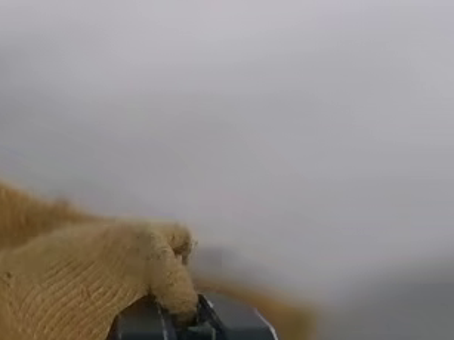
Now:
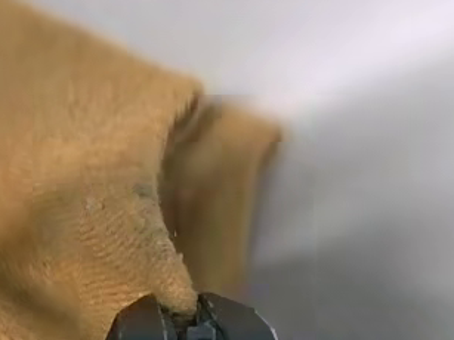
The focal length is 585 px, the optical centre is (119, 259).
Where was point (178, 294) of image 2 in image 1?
moved
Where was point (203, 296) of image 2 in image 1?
on the gripper
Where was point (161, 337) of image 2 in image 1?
on the gripper
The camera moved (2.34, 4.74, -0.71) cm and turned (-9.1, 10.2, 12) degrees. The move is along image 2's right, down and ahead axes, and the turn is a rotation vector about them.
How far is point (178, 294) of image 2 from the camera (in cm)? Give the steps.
Same point in image 1: it moved, so can't triangulate
Estimated depth ≈ 8.9 cm
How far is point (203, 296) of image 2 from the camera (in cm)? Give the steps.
Same point in image 1: it moves with the camera, so can't triangulate
Estimated depth ≈ 8.6 cm
